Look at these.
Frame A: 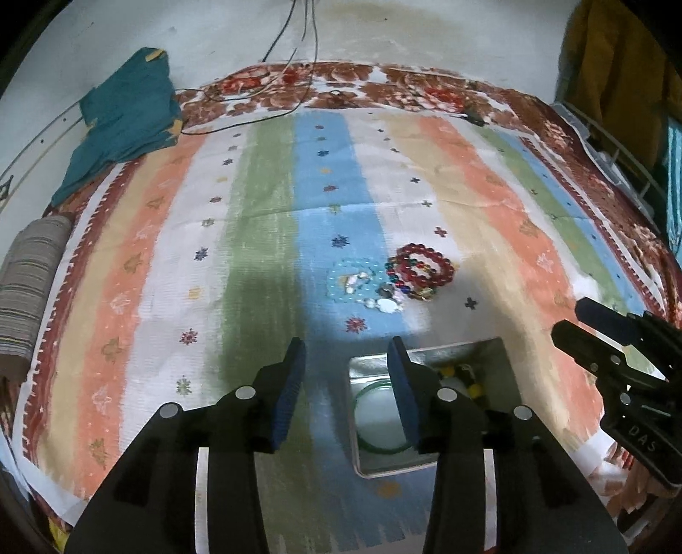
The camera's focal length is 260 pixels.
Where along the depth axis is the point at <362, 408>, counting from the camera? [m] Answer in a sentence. Looking through the camera, the point at <362, 408> is about 0.218 meters away.
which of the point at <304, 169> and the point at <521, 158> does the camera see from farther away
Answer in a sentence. Between the point at <304, 169> and the point at <521, 158>, the object deeper in the scene is the point at <521, 158>.
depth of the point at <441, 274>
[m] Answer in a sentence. From where the picture was taken, the point at <441, 274> is about 0.315 meters away.
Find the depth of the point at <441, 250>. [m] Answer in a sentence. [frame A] The point at <441, 250> appears at a camera distance of 0.334 meters.
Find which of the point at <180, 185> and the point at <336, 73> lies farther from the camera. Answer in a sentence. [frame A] Depth comparison of the point at <180, 185> and the point at <336, 73>: the farther is the point at <336, 73>.
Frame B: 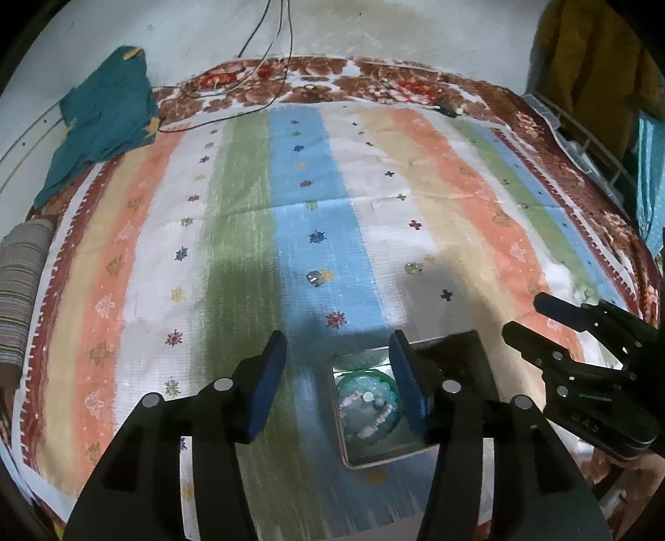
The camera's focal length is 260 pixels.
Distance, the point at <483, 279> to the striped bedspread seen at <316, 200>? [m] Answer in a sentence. The 3D distance between the point at <483, 279> and the striped bedspread seen at <316, 200> comes to 0.270 meters.
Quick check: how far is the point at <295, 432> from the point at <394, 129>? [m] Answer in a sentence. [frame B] The distance from the point at <295, 432> to the point at <394, 129> is 0.620 meters.
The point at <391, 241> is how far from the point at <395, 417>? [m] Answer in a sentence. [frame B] The real-world distance between the point at <395, 417> and the point at <391, 241> is approximately 0.221 meters.
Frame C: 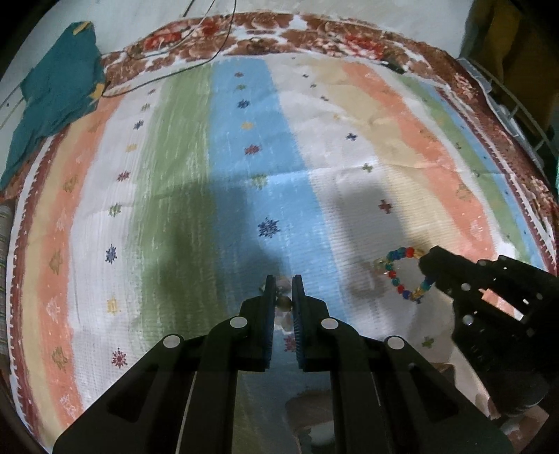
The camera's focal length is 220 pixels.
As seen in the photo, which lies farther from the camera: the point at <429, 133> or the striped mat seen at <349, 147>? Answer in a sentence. Checking the point at <429, 133> against the striped mat seen at <349, 147>, the farther from the camera turns out to be the point at <429, 133>.
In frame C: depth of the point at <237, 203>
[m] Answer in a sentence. The image puts the point at <237, 203> at a depth of 0.232 meters.
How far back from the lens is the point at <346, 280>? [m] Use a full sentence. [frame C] The camera's distance to the point at <346, 280> comes out to 0.205 meters.
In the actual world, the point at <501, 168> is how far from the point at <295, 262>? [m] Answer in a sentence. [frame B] The 3D distance between the point at <501, 168> and the point at <295, 262> comes to 0.580 meters.
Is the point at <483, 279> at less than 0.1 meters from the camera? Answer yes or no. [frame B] no
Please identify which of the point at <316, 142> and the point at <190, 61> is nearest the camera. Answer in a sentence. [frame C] Between the point at <316, 142> and the point at <190, 61>, the one closer to the camera is the point at <316, 142>.
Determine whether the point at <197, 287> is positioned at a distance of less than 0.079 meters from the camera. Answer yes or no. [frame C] no
